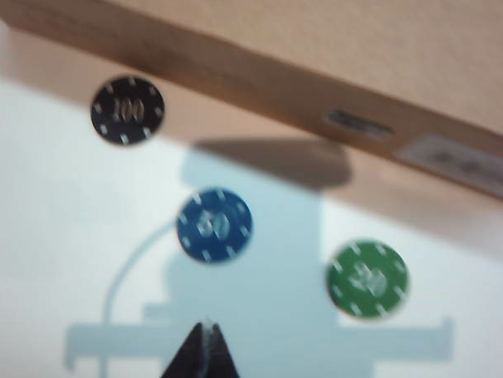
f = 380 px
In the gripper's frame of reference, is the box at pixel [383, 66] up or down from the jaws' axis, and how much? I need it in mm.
up 46
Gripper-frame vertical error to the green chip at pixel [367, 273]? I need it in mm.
down 56
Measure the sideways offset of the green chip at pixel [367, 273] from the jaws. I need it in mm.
right 69
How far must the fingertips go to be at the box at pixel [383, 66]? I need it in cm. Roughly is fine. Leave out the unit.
10
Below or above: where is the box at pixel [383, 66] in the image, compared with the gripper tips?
above
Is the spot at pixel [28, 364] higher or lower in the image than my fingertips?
lower
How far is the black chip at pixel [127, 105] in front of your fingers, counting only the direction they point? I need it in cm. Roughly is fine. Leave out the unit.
13
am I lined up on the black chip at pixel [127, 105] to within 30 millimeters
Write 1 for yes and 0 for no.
0
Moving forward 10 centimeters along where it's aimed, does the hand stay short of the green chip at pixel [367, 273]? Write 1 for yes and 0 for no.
0
